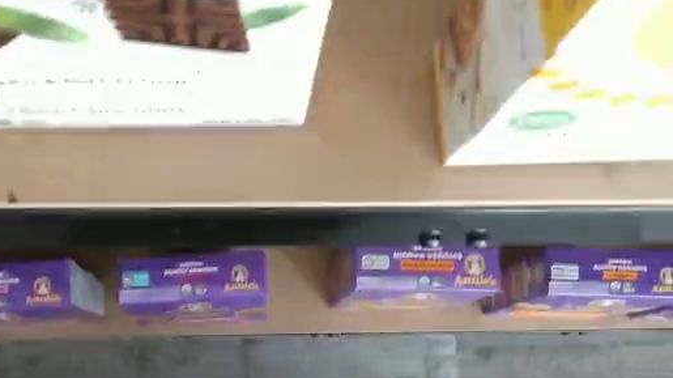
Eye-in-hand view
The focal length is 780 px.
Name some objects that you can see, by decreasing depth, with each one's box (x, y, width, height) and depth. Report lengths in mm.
1. purple snack box: [484, 249, 189, 69], 757 mm
2. purple snack box: [119, 250, 149, 73], 738 mm
3. purple snack box: [331, 246, 170, 63], 737 mm

